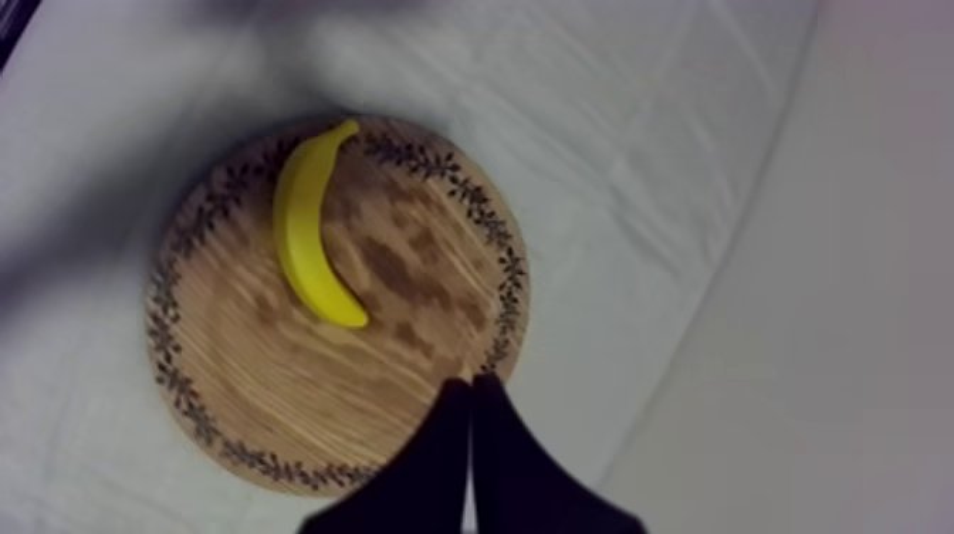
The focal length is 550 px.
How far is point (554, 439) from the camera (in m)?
0.54
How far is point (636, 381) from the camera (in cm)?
57.5
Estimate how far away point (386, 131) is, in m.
0.37
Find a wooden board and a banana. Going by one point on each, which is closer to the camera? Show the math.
Wooden board: at (300, 394), depth ≈ 39.3 cm
Banana: at (320, 289), depth ≈ 34.8 cm
Depths: 34.8 < 39.3
Closer to the camera: banana
